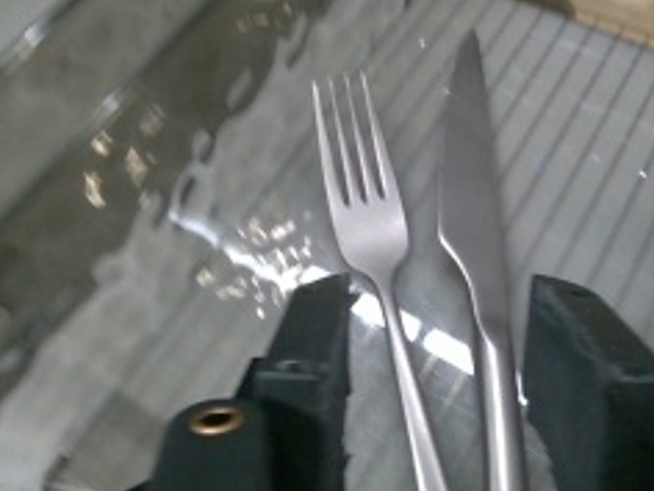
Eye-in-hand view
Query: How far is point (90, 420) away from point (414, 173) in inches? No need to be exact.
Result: Straight line: 5 in.
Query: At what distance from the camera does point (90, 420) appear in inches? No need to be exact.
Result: 7 in.
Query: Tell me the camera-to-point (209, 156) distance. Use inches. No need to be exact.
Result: Point (209, 156) sits about 7 in away.
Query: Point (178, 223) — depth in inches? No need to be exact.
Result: Maybe 7 in.
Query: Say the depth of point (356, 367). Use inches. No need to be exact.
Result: I'd say 7 in.
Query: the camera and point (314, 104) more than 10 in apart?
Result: Nope.
